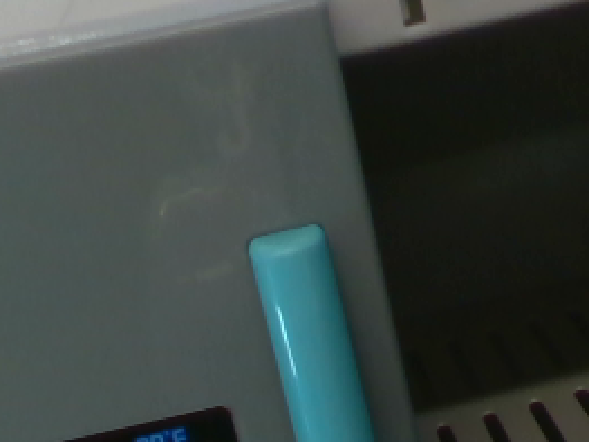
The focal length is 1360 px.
the grey toy fridge at (83, 254) to point (23, 171) dist: 2.1cm.
range point (187, 384) to point (162, 348): 1.0cm.
the grey toy fridge at (83, 254) distance from viewpoint: 29.6cm.
point (187, 221) camera depth: 29.4cm.
point (23, 171) distance from viewpoint: 29.1cm.
point (187, 384) depth from viewpoint: 30.5cm.
viewer distance to point (162, 348): 30.2cm.
